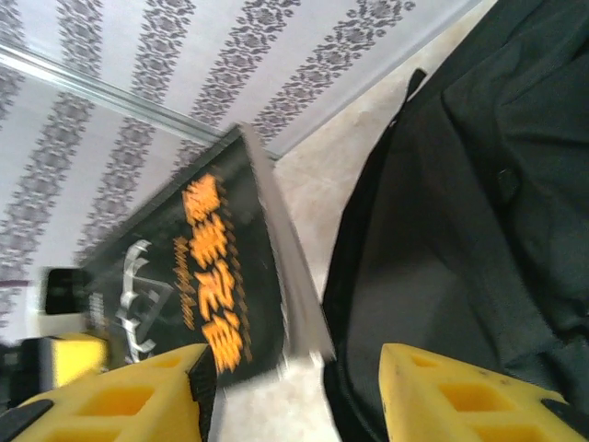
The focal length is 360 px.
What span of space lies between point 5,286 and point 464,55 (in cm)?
81.7

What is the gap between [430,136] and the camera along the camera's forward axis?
0.29 metres

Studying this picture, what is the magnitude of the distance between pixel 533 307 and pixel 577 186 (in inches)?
2.56

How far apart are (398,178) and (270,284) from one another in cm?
19.8

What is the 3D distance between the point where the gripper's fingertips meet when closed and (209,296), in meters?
0.12

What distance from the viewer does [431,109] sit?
28.6 cm

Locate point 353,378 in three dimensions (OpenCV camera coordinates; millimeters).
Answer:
(54, 142, 332)

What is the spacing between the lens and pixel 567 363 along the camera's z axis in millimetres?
181

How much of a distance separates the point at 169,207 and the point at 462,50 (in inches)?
9.77

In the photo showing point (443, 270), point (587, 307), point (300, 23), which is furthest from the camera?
point (300, 23)

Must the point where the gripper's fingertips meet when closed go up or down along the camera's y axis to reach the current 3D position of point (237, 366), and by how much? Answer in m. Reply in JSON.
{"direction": "down", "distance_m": 0.035}

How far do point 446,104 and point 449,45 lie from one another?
0.26 metres

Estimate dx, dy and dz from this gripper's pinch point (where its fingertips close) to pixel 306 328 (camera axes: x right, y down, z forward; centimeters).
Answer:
(0.5, 1.4, 7.9)

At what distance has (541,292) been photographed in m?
0.19

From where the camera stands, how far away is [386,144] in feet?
1.12

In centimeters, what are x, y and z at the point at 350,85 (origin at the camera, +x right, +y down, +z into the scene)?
(10.3, -25.9, 66.8)

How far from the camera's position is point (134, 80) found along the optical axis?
777 millimetres

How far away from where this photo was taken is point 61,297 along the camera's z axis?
309 mm

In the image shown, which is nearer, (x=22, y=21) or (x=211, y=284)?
(x=211, y=284)

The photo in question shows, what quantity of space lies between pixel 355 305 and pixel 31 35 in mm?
798

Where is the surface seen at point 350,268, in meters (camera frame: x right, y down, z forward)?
(0.056, 0.044, 0.364)

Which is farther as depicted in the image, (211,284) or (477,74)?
(477,74)

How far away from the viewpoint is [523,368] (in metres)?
0.20

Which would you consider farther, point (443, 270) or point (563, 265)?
point (443, 270)

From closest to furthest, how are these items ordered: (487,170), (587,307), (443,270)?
1. (587,307)
2. (487,170)
3. (443,270)

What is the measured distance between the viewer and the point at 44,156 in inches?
29.21

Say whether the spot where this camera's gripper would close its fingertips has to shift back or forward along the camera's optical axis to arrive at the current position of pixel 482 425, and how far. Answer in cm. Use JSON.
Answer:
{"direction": "back", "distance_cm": 3.6}
